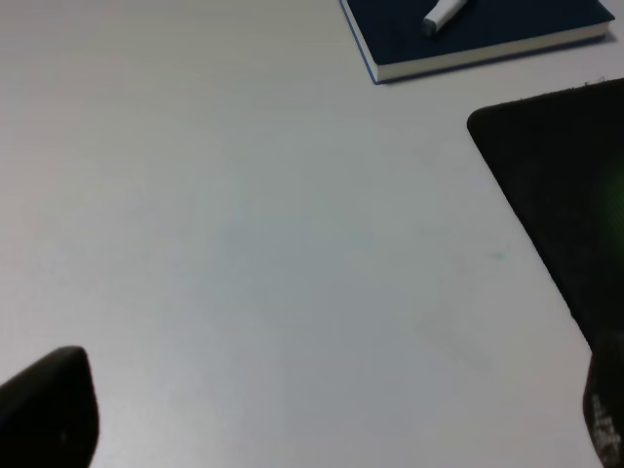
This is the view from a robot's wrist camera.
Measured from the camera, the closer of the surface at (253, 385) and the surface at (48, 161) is the surface at (253, 385).
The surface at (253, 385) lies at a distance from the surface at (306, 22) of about 0.339 m.
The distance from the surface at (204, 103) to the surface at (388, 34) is 0.168 m.
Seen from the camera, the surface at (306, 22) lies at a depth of 0.547 m.
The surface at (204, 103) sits 0.496 m from the camera.
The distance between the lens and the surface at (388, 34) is 0.511 m.
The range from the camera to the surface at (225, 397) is 0.364 m.
